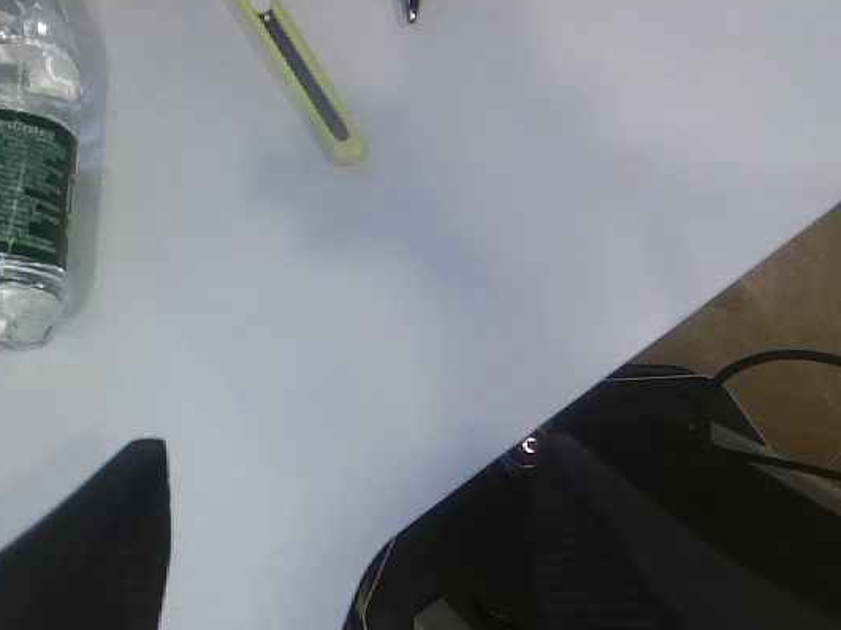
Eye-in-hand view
### Which sideways direction, as seen in the image, moves the gripper away from the knife at [287, 53]?
right

### Which vertical direction in the image takes the gripper toward the knife at [287, 53], down or up?
up

